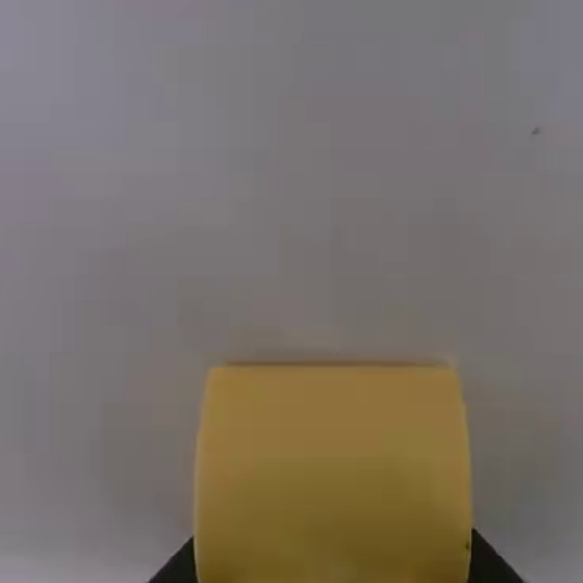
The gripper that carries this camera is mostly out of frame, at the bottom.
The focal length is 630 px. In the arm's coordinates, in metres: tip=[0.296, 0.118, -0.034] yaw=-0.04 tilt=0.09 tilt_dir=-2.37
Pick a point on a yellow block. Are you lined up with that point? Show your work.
Yellow block: pixel (331, 479)
Going straight down, the gripper lands at: (337, 563)
Error right in the picture ≈ 0.000 m
Error up in the picture ≈ 0.027 m
Picture right, in the arm's axes = (cos(yaw), sin(yaw)) = (cos(-0.04), sin(-0.04)) = (0.999, -0.040)
Picture up, in the arm's axes = (-sin(yaw), cos(yaw)) = (0.040, 0.999)
Move = error right × picture right + error up × picture up = 0.000 × (0.999, -0.040) + 0.027 × (0.040, 0.999) = (0.001, 0.027) m
Goal = tip + move = (0.296, 0.118) + (0.001, 0.027) = (0.297, 0.145) m
Distance to move = √(0.001² + 0.027²) = 0.027 m
Lined up (within 0.02 m)? 0.027 ≥ 0.02, so no
